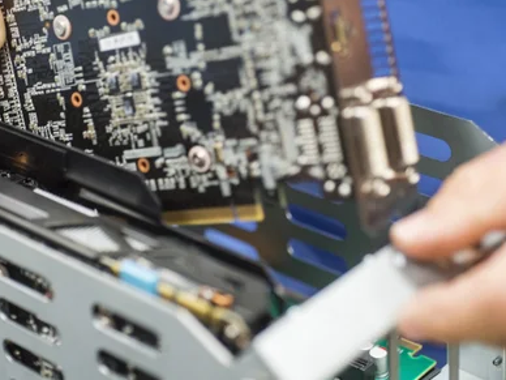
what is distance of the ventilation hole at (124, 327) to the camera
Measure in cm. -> 40.0 centimetres
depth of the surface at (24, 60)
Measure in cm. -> 51.0 centimetres
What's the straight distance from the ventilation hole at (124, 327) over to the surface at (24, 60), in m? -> 0.149 metres
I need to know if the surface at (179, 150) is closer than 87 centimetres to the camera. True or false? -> True
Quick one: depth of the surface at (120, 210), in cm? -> 45.3 centimetres
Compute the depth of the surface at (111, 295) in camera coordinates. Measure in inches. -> 15.3 inches
